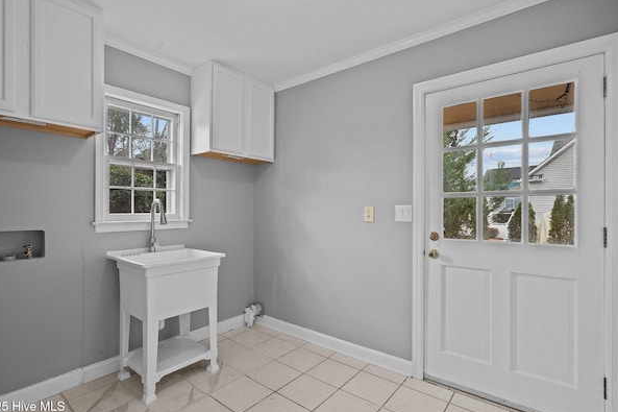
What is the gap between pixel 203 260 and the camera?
7.60ft

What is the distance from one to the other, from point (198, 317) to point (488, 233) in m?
2.46

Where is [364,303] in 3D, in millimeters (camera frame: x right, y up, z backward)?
(440, -774, -2590)

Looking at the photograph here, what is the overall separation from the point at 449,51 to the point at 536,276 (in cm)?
154

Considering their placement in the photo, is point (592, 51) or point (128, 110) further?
point (128, 110)

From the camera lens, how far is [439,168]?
225 cm

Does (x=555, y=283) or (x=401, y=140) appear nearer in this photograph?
(x=555, y=283)

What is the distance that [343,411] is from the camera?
1950 millimetres

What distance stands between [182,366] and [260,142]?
196 centimetres

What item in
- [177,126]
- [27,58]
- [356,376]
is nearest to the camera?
[27,58]

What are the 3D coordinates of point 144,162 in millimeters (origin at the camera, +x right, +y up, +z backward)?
(-1339, 357, -2588)

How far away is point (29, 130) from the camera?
197 centimetres

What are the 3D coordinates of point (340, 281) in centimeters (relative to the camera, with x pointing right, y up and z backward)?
(26, -63, -273)

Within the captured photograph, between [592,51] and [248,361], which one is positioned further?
[248,361]

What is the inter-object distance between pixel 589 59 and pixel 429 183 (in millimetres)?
1048

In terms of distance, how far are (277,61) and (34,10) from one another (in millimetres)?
1577

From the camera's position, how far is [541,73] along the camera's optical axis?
6.21 feet

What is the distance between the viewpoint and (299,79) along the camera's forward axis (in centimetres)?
299

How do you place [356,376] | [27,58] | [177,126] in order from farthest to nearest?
1. [177,126]
2. [356,376]
3. [27,58]

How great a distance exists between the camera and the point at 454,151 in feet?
7.20

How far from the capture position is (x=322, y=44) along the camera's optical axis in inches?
95.4

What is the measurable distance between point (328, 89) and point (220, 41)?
965 mm

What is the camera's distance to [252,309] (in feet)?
10.7
